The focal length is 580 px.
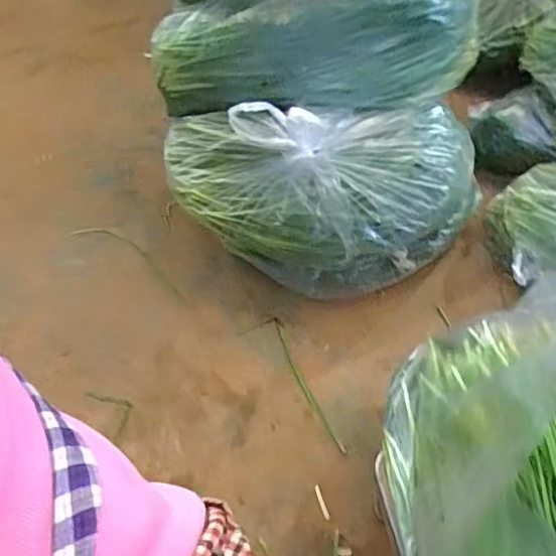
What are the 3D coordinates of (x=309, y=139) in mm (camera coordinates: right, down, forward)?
(44, -191, 800)

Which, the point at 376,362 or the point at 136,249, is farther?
the point at 136,249

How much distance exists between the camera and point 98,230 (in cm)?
106.6

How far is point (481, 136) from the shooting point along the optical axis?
100.7 centimetres

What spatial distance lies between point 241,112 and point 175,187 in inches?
5.99

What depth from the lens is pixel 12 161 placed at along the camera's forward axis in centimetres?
138.1

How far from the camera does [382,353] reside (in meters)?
0.896

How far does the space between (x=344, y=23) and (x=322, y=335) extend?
0.442m

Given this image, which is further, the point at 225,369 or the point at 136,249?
the point at 136,249

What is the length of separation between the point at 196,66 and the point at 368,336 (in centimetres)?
47.7

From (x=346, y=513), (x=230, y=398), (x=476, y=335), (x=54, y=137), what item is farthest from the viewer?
(x=54, y=137)

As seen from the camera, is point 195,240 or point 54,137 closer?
point 195,240

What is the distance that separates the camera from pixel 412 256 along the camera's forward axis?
89.0 centimetres

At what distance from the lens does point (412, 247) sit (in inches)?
34.52

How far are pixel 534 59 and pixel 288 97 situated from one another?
475 millimetres

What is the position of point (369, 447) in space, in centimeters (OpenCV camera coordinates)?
(12.7, 23.6, 80.7)

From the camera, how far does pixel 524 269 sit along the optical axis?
0.875 metres

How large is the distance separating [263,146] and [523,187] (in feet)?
1.307

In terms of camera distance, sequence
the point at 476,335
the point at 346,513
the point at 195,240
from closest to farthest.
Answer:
the point at 476,335 < the point at 346,513 < the point at 195,240

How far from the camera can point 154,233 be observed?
1067 mm

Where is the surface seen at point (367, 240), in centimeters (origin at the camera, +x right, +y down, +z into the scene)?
(12.4, -5.3, 80.9)

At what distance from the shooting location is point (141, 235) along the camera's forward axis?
1.069 meters

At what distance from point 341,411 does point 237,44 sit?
0.543 meters
